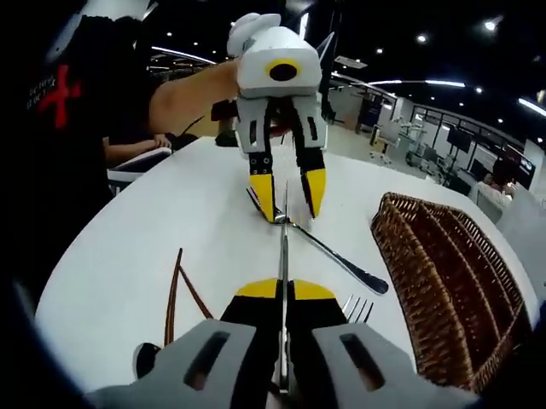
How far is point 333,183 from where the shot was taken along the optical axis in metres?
0.34

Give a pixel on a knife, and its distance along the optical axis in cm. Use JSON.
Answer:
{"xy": [282, 256], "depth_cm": 17.4}

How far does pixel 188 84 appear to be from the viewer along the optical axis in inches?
8.25

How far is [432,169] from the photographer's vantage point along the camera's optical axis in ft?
11.38

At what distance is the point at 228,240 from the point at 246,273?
4.4 cm

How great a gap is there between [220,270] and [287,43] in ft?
0.65

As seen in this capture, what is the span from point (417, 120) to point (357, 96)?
202.1cm

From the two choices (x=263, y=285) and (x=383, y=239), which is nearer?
(x=263, y=285)

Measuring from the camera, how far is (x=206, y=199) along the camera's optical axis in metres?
0.23

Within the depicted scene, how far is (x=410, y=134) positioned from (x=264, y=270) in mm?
5397

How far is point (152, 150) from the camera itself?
20.46 inches

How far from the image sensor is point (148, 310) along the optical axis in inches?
3.58

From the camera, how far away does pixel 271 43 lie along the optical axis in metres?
0.10

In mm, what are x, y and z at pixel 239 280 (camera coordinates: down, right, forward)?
(72, -38, 142)

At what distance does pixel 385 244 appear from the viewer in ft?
0.60

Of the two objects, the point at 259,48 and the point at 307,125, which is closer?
the point at 259,48

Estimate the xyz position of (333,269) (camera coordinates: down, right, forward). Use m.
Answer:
(0.074, 0.053, 0.172)

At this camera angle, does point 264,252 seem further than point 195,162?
No
